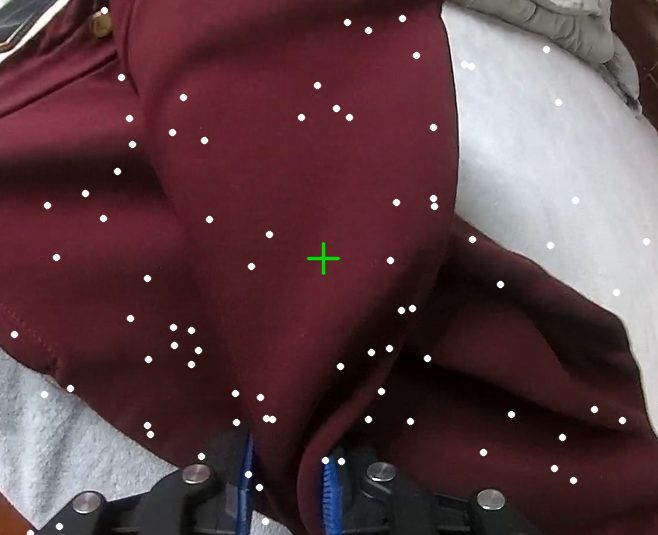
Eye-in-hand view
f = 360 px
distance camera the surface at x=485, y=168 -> The surface at x=485, y=168 sits about 24.7 cm away.
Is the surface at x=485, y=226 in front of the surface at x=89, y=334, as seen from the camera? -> no
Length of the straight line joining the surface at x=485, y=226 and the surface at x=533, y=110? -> I'd say 29.2 cm.
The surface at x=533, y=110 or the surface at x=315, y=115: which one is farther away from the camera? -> I'd go with the surface at x=533, y=110.
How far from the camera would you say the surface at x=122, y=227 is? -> It's 12.0 cm away.
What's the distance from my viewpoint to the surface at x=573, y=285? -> That's 22.9 cm.
